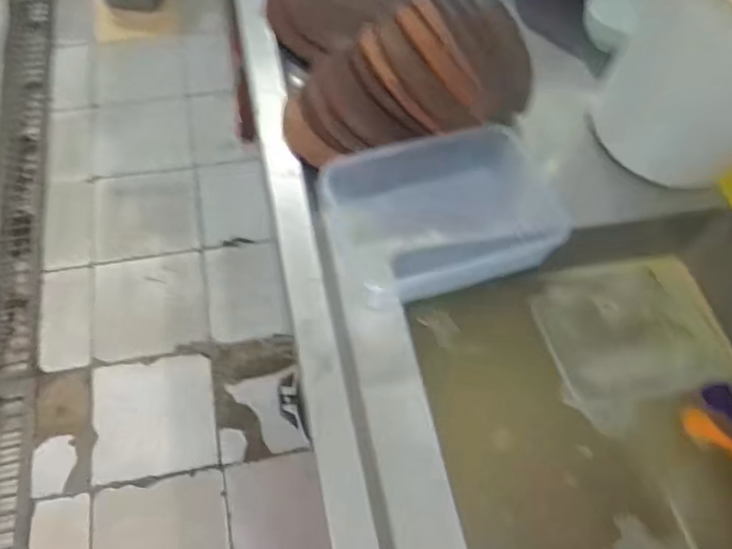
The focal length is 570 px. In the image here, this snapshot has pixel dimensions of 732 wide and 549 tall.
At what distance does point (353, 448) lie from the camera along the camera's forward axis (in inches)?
21.36

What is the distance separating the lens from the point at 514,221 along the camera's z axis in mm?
687

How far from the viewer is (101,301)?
58.18 inches

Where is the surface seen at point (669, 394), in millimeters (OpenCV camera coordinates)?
(378, 151, 730)

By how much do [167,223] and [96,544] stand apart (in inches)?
33.49

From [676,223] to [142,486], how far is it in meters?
1.20

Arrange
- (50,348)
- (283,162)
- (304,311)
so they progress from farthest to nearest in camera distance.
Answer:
(50,348), (283,162), (304,311)

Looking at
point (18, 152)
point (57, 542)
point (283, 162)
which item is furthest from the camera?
point (18, 152)

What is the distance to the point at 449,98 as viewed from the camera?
0.66m

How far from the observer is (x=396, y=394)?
0.58 metres

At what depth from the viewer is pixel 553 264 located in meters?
0.83

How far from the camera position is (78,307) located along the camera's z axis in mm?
1471

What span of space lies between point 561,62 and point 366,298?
52.1 cm

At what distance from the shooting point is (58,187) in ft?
5.43

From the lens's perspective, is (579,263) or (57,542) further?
(57,542)

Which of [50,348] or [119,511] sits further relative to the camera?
[50,348]

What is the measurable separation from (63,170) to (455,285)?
4.854ft

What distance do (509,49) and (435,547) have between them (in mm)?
525

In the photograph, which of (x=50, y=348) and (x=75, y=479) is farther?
(x=50, y=348)

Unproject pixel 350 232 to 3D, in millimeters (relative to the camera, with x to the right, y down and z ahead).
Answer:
(-20, -49, 678)

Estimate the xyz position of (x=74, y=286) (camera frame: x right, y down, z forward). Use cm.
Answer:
(-78.8, 3.3, 149.0)

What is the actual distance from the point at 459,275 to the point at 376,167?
175mm

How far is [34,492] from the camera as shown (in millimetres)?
1241
